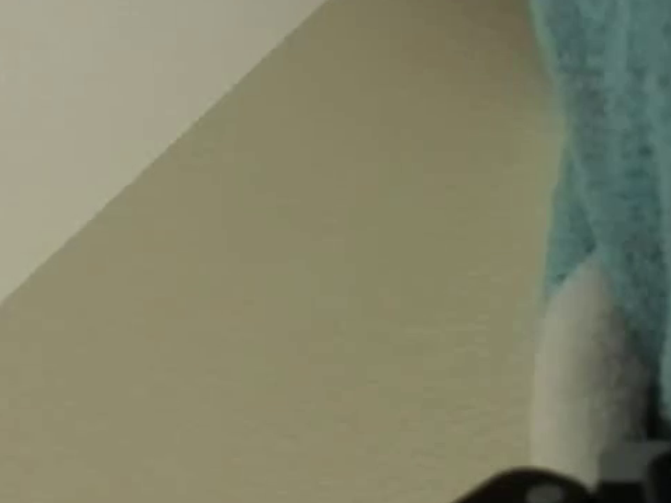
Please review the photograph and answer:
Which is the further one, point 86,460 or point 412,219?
point 412,219

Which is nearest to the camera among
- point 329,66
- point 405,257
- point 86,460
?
point 86,460

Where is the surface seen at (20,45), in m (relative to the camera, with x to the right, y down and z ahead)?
(-0.163, -0.108, 0.606)

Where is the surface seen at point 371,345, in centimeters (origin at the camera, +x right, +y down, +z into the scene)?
(2.3, 5.9, 65.2)

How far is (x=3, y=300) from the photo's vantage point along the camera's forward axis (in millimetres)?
667

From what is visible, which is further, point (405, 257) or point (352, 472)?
point (405, 257)

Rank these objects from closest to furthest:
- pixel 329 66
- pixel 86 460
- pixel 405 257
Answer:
pixel 86 460 → pixel 405 257 → pixel 329 66

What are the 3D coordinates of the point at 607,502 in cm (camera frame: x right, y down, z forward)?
(3.3, 3.1, 12.2)

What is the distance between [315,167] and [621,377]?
0.617 m

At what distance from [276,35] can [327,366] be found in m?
0.300

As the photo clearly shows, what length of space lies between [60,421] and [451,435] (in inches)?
8.60

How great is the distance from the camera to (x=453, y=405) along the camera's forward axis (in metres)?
0.621

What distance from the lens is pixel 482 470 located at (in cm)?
59.2

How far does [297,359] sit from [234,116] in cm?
22.0

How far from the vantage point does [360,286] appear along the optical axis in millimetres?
681

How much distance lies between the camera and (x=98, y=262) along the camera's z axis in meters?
0.687

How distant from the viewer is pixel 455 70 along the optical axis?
0.824m

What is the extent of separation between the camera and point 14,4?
1.952ft

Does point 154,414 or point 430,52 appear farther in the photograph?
point 430,52

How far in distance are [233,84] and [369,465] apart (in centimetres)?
32.9

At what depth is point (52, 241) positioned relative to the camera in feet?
2.251

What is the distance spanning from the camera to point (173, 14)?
2.334 ft

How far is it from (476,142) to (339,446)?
0.909ft
